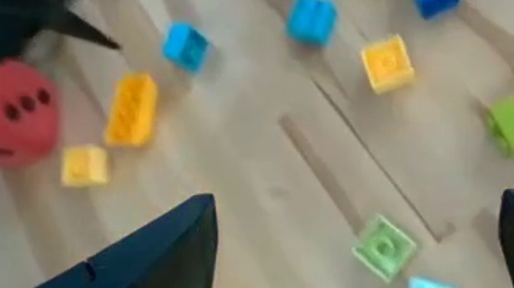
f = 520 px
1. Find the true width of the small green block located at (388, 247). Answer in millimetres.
Approx. 34 mm
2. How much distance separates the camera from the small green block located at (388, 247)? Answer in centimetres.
Approx. 34.9 cm
